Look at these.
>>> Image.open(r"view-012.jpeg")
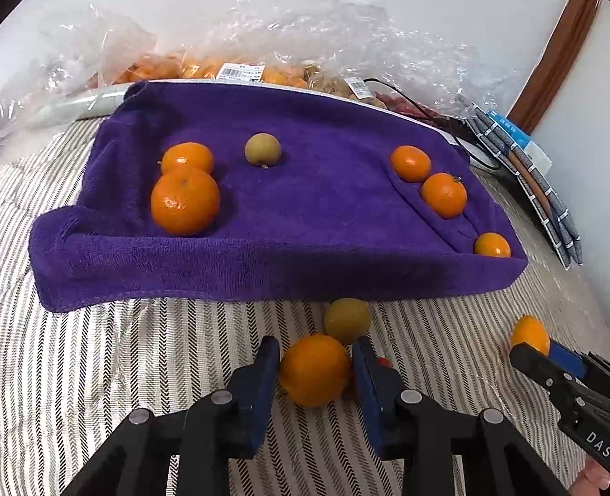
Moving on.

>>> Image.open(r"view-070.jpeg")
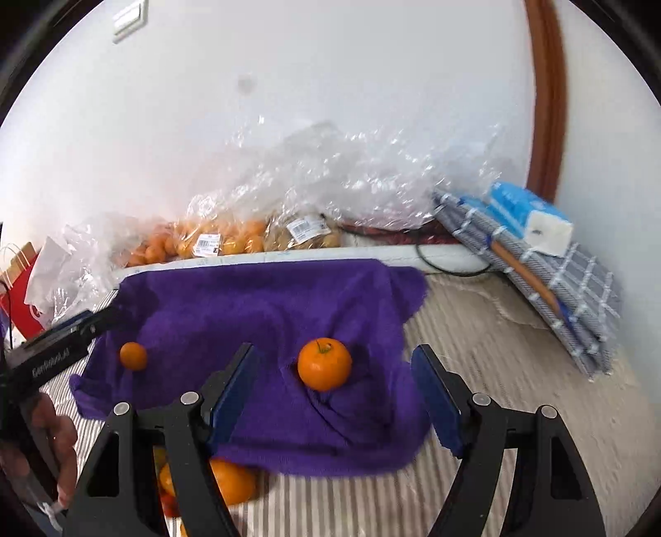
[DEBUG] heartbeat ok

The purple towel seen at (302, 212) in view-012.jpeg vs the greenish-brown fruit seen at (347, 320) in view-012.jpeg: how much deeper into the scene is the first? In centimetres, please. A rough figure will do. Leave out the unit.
6
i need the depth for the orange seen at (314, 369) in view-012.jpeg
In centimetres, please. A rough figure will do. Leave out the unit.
10
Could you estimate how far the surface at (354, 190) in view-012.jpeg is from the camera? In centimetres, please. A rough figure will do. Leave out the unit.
22
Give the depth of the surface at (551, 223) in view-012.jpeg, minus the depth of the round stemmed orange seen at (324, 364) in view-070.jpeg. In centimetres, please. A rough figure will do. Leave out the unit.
12
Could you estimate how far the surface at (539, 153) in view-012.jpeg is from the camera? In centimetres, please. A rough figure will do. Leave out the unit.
34
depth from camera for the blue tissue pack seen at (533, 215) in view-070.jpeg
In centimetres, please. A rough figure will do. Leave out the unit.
24
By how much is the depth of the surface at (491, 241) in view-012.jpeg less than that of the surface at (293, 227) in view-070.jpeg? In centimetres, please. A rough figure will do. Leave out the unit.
14
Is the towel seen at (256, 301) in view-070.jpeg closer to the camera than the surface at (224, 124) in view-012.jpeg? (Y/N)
N.
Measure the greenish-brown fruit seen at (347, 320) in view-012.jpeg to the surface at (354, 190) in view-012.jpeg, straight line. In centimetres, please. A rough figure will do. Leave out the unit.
12
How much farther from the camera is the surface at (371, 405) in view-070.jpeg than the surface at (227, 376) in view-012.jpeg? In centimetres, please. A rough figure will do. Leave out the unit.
6
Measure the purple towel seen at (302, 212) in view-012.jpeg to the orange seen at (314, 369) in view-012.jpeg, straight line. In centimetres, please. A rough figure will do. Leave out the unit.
11
